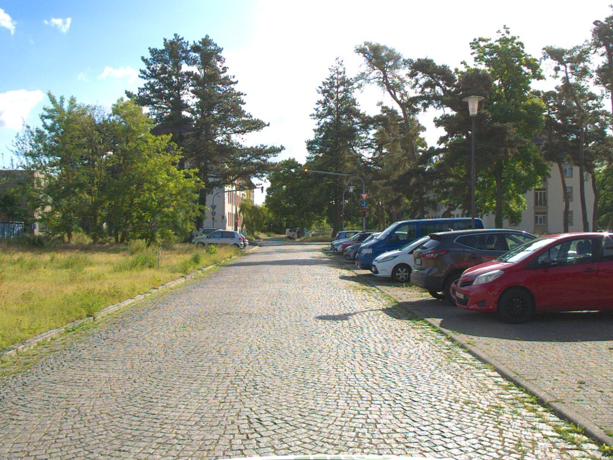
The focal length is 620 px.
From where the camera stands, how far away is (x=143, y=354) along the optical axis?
7.90m

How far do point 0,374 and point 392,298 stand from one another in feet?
31.5

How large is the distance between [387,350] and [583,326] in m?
4.04

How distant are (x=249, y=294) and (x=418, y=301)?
159 inches

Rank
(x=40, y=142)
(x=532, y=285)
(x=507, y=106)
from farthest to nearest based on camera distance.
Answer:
(x=507, y=106)
(x=40, y=142)
(x=532, y=285)

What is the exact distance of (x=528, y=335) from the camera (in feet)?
30.7

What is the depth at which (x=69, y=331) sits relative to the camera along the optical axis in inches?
391

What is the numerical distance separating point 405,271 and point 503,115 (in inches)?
1536

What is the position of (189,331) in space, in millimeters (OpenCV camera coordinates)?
(-1837, 1520, 9718)

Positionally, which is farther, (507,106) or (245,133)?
(245,133)

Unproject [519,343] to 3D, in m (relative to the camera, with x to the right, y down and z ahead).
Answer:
(3.00, 1.52, 8.72)

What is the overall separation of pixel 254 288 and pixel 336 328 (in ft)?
23.1

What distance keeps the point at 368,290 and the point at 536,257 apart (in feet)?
22.7

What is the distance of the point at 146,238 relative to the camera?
44035 mm

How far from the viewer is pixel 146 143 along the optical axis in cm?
4455

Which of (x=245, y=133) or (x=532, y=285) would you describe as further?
(x=245, y=133)

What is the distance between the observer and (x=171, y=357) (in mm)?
7650

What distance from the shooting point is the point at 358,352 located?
7877 millimetres

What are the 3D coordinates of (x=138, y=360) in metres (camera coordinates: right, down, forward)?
(-2.04, 1.51, 7.52)

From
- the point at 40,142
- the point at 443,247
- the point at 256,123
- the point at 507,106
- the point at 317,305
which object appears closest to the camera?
the point at 317,305

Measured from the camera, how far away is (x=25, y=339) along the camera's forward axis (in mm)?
8704

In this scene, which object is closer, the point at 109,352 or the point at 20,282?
the point at 109,352

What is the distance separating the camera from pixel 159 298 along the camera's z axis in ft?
49.2
